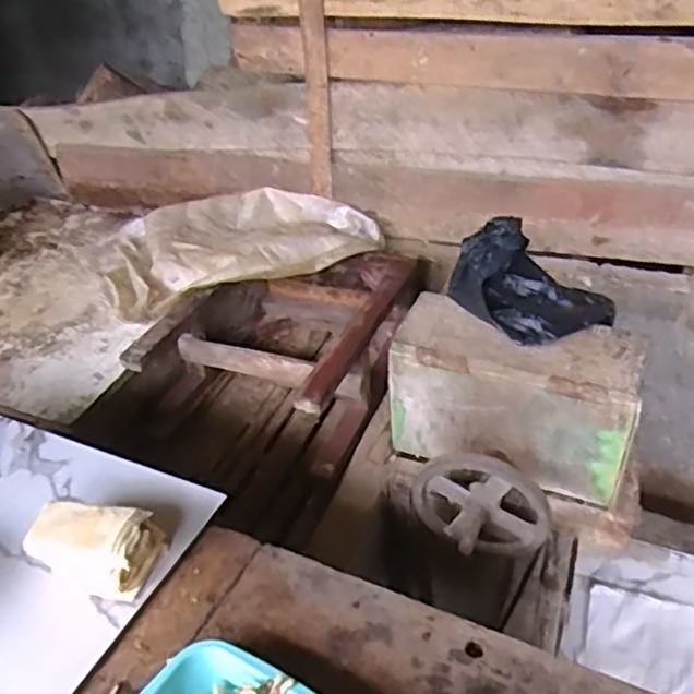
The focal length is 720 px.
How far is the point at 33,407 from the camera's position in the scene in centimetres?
140.2

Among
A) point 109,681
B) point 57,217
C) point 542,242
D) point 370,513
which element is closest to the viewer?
point 109,681

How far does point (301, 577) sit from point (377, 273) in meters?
0.890

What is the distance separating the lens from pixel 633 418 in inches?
37.52

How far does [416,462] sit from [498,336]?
28.3cm

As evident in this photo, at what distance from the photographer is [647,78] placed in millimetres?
1423

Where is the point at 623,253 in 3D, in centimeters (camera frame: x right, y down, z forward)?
(64.4, -21.7, 167.0)

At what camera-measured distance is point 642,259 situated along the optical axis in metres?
1.664

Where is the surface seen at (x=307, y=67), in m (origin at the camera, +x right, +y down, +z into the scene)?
(-0.094, -0.658, 1.687)

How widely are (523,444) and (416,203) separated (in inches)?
34.45

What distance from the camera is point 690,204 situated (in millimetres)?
1564

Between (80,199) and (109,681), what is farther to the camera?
(80,199)

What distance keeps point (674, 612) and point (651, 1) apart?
1.279m

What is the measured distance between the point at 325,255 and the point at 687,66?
2.704 ft

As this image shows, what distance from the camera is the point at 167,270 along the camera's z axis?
1646mm

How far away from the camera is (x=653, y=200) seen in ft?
5.199

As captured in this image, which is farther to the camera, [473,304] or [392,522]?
[392,522]

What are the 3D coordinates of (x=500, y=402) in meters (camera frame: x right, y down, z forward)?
(0.216, 0.078, 1.011)

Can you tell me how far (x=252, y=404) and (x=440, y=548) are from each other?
0.574 meters

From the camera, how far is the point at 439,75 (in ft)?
5.143

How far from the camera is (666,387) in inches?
69.91

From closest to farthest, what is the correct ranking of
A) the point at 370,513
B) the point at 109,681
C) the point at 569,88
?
the point at 109,681 < the point at 370,513 < the point at 569,88
